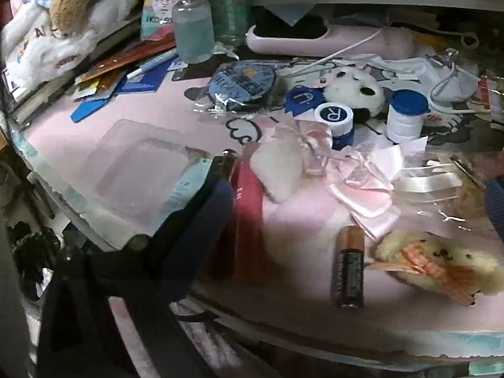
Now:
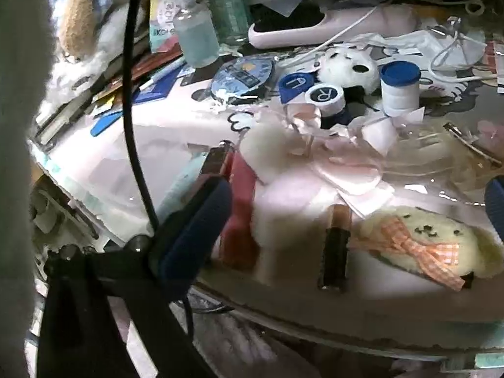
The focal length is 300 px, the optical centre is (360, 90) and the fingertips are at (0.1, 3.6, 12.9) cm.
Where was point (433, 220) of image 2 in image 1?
[447, 244]
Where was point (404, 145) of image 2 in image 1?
[412, 172]
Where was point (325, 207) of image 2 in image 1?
[340, 228]
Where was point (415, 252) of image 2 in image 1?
[436, 274]
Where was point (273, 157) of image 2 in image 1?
[289, 175]
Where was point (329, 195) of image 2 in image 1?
[343, 216]
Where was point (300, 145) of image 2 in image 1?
[315, 165]
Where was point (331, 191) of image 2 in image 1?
[345, 212]
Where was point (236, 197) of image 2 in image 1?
[245, 210]
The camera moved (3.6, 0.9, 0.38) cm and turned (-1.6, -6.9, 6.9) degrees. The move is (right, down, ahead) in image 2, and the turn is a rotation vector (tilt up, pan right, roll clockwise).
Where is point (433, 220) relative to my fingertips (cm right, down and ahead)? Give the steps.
Match in image 1: (447, 244)
Lens distortion: too large to triangulate
Depth by eye ≈ 12.7 cm
Right of the camera ≈ 3.4 cm
Down from the camera ≈ 6.0 cm
Offset = (right, down, depth) − fingertips = (3.4, 6.0, 12.7) − (0.1, 3.6, 12.9) = (3.3, 2.4, -0.2) cm
Between the fingers? no
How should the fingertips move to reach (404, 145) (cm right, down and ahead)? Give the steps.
Match in image 1: (412, 172)
Lens distortion: small
With the camera's turn undone = (412, 172) rotated by (1.6, 6.9, -6.9) degrees = (459, 156)
Parallax in x = 459 − 404 = 55 px
Pixels from centre = 459 − 360 = 99 px
Depth = (focal length × move right − pixels from centre × move ahead) / parallax = (300 × 3.6 − 99 × 0.38) / 55 = (1080 − 37.62) / 55 = 1042.38 / 55 = 19.0 cm
Right of the camera = (x − centre x) × depth / focal length = (404 − 360) × 19.0 / 300 = 2.8 cm
Down from the camera = (y − centre y) × depth / focal length = (145 − 90) × 19.0 / 300 = 3.5 cm
Offset = (right, down, depth) − fingertips = (2.8, 3.5, 19.0) − (0.1, 3.6, 12.9) = (2.7, -0.1, 6.1) cm
Between the fingers? no
